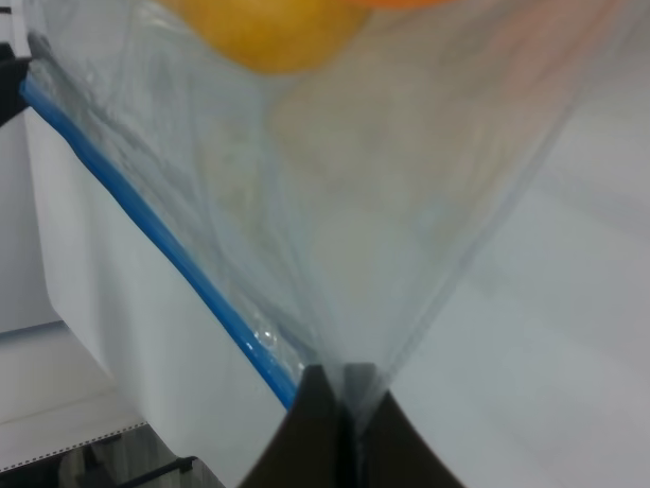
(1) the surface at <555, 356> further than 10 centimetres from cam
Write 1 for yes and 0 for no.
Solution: 1
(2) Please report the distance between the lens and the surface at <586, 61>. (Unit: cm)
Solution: about 18 centimetres
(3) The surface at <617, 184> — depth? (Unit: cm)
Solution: about 17 centimetres
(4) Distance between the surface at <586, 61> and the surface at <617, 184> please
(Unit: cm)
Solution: about 3 centimetres
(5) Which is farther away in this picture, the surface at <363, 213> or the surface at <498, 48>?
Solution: the surface at <363, 213>
